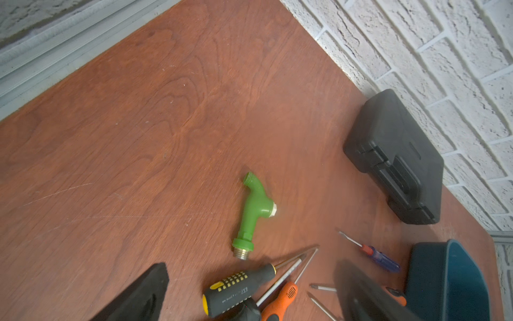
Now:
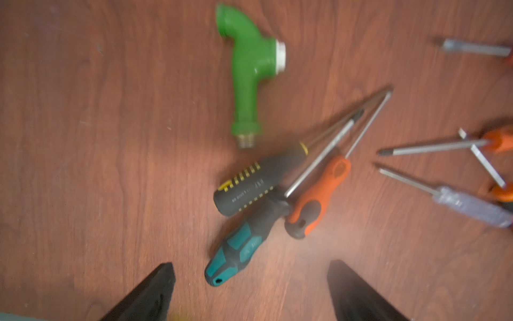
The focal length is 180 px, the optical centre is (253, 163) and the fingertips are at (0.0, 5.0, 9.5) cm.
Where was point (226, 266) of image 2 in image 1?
out of view
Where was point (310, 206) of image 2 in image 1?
[272, 319]
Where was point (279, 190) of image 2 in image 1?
[254, 299]
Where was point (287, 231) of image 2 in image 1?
out of view
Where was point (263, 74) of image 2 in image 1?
[262, 215]
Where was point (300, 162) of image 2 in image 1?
[270, 279]
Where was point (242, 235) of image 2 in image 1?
out of view
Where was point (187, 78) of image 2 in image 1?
[214, 197]
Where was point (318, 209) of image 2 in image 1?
out of view
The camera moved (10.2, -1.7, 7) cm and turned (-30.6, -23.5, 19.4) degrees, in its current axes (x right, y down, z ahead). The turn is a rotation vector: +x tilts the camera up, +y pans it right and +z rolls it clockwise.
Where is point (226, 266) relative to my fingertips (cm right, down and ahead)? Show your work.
Match in image 1: out of view, so can't triangulate
Depth by eye ≈ 16.5 cm
Right of the camera ≈ -2.5 cm
Down from the camera ≈ 8.8 cm
Offset = (right, down, depth) - fingertips = (-2.5, 8.8, 16.5) - (0.0, 5.0, 9.5) = (-2.5, 3.8, 7.0) cm
Between the fingers? no
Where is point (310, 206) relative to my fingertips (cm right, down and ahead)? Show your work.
Match in image 1: (272, 319)
Lens distortion: small
Without the rotation = (272, 319) rotated by (30.6, 23.5, -19.4) degrees = (373, 184)
Shift in x = 373 - 310 = 63 px
Pixels from centre = 373 - 253 = 120 px
Depth = (focal length · move right - pixels from centre · move ahead) / shift = (180 · 10.2 - 120 · 7) / 63 = (1836 - 840) / 63 = 996 / 63 = 15.8 cm
Right of the camera ≈ 5.0 cm
Down from the camera ≈ 3.5 cm
Offset = (right, down, depth) - fingertips = (5.0, 3.5, 15.8) - (0.0, 5.0, 9.5) = (5.0, -1.5, 6.3) cm
Between the fingers? no
